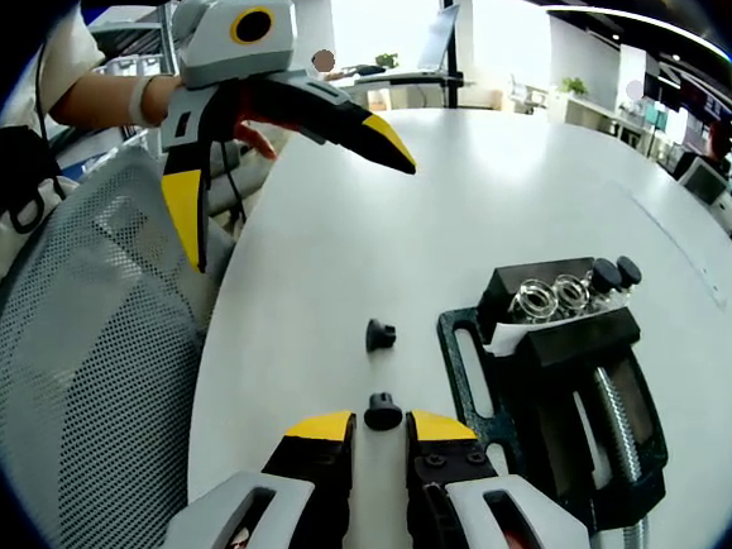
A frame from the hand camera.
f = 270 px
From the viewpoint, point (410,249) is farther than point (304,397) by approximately 7.6 centimeters.
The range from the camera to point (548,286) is 11.5 centimeters.
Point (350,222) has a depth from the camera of 24.9 centimeters.
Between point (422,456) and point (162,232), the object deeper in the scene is point (162,232).
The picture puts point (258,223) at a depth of 27.0 centimeters.
